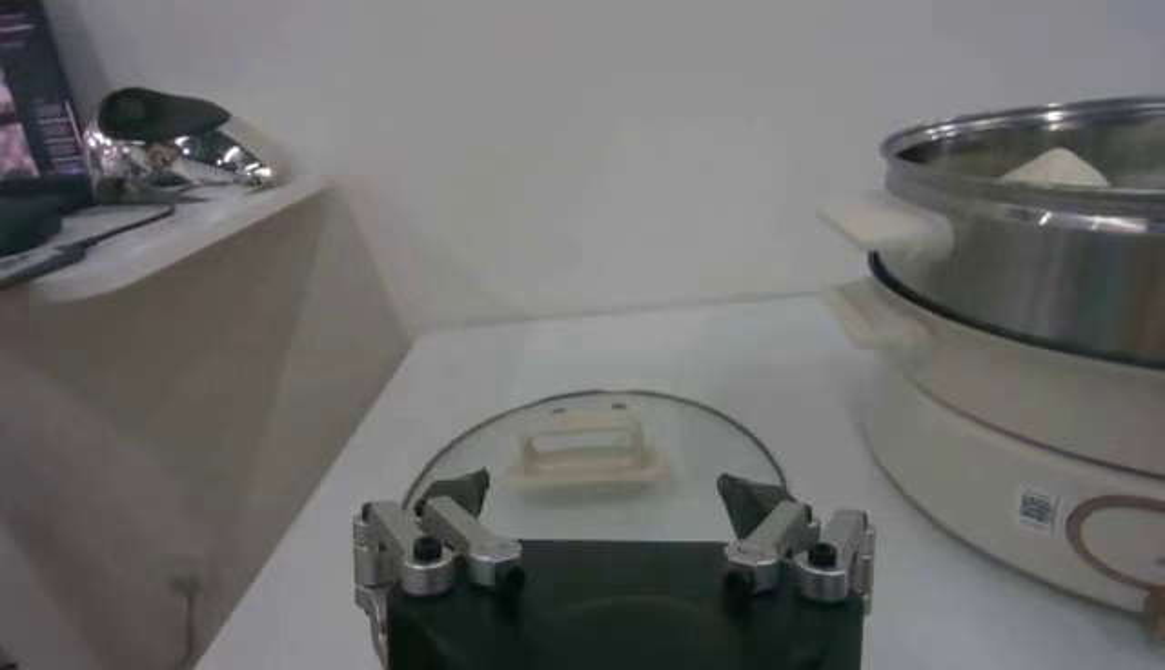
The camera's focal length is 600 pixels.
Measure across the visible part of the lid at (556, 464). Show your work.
Real size ≈ 28.3 cm
Endpoints: (431, 462), (780, 468)
Size in the image = √((780 - 431)² + (468 - 462)²) = 349 px
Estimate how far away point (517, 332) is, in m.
0.715
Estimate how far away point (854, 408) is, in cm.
49.9
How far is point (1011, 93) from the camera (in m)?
0.599
